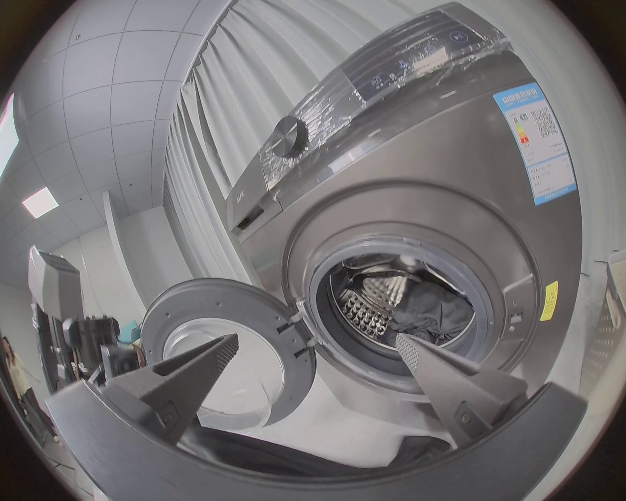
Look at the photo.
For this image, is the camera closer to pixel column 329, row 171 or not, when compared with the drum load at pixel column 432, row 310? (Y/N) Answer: Y.
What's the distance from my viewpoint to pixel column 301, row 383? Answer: 35.5cm.
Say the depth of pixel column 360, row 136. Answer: 16.3cm.
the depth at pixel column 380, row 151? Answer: 15.9cm.
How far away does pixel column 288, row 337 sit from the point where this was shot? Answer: 35.1cm.
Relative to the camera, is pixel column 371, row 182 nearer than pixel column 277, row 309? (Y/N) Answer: Y.
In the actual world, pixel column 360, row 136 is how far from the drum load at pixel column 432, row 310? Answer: 38.1cm.
